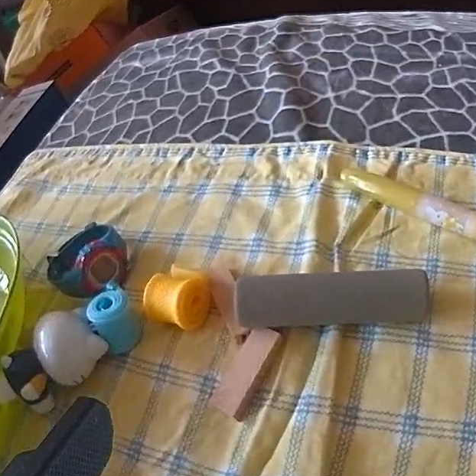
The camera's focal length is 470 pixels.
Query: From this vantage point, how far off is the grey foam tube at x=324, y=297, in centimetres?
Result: 23.8 cm
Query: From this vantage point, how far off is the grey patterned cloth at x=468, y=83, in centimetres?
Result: 37.1 cm
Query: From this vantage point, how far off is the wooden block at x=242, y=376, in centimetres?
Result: 23.7 cm
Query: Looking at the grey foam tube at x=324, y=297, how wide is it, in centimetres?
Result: 2.7 cm
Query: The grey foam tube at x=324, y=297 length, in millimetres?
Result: 98 mm
